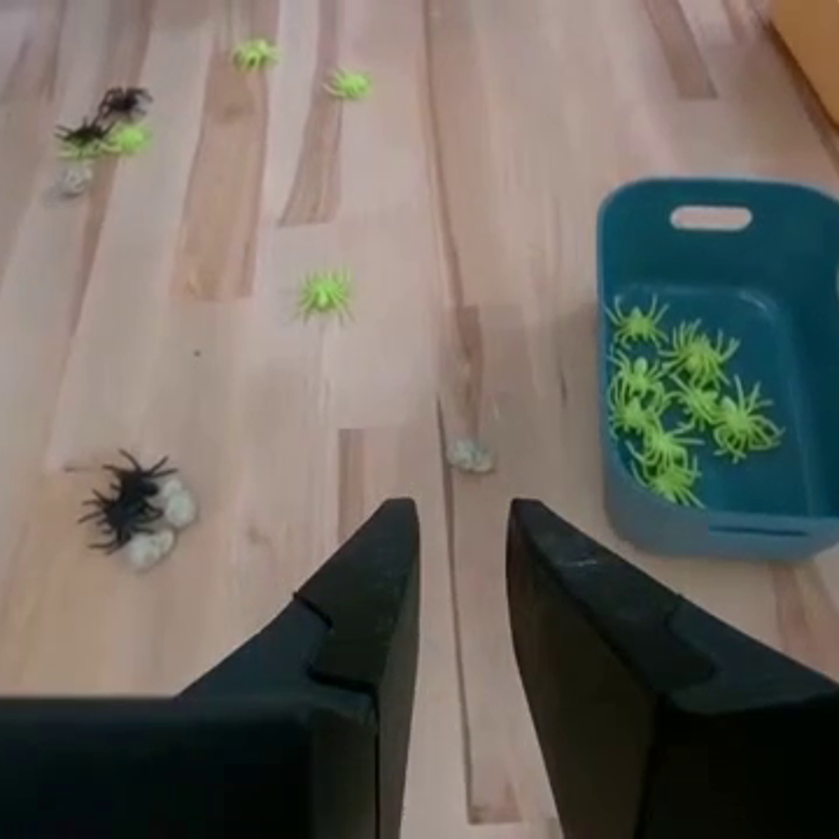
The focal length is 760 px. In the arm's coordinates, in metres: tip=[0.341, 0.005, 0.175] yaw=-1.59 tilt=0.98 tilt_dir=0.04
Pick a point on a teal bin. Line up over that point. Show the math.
Teal bin: pixel (744, 276)
Where the gripper would land: (484, 777)
Offset right in the image ~ 0.128 m
Offset up in the image ~ 0.202 m
Image right, in the arm's axes = (cos(yaw), sin(yaw)) = (cos(-1.59), sin(-1.59)) = (-0.019, -1.000)
Image up, in the arm's axes = (-sin(yaw), cos(yaw)) = (1.000, -0.019)
Move = offset right * image right + offset up * image up = 0.128 * (-0.019, -1.000) + 0.202 * (1.000, -0.019) = (0.200, -0.132) m
Goal = tip + move = (0.341, 0.005) + (0.200, -0.132) = (0.541, -0.127) m
Distance to move = sqrt(0.200**2 + (-0.132)**2) = 0.240 m
Already lined up (within 0.02 m)? 0.240 >= 0.02, so no
